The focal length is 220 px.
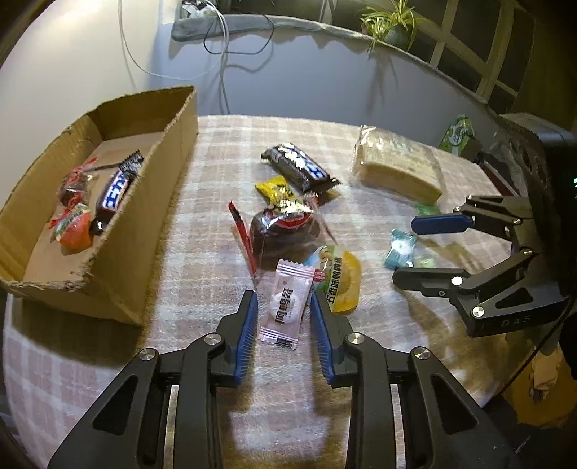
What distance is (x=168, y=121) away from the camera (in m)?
0.231

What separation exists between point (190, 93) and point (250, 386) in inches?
11.45

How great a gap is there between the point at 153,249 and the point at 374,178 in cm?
21.4

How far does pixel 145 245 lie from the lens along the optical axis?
0.375 ft

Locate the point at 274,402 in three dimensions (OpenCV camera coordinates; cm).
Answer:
(-0.5, 8.6, 9.5)

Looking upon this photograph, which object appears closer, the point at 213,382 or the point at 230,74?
the point at 213,382

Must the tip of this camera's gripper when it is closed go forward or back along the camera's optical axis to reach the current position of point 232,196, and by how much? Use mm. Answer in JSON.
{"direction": "forward", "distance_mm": 54}

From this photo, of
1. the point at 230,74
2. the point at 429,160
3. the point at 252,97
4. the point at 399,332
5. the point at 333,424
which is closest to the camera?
the point at 333,424

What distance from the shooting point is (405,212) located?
0.681ft

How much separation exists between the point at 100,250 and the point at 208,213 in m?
0.105

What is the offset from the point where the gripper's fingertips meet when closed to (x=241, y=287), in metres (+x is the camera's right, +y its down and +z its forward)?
(-0.027, -0.006, 0.004)

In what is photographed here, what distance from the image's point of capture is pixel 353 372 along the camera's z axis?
0.218 ft

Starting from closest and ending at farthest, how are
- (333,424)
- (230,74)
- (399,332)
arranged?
(333,424)
(399,332)
(230,74)

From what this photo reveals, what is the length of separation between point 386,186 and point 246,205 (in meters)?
0.150

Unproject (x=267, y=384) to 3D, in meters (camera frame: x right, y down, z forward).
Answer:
(-0.009, 0.077, 0.101)

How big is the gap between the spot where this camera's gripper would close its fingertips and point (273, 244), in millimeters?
33

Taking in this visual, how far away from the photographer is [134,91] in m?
0.348

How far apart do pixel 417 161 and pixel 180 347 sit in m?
0.290

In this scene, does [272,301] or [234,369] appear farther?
[272,301]

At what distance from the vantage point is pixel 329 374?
0.070m

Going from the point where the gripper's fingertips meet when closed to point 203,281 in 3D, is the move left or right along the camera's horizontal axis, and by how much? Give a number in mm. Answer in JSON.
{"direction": "left", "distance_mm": 52}

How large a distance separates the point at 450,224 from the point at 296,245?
5.55 inches

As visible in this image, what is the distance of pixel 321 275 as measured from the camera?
0.423 feet

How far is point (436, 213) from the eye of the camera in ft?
0.697

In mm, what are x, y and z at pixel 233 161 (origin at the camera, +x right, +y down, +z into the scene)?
(-53, -82, 215)

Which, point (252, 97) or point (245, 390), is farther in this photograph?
point (252, 97)

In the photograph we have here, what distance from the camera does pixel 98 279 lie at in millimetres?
67
